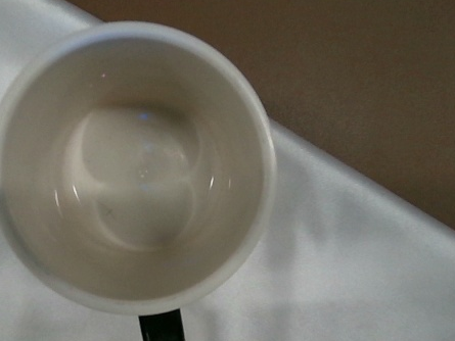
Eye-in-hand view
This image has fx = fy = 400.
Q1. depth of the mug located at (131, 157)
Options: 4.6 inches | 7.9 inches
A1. 7.9 inches

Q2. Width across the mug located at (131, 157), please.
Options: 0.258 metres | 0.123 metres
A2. 0.123 metres

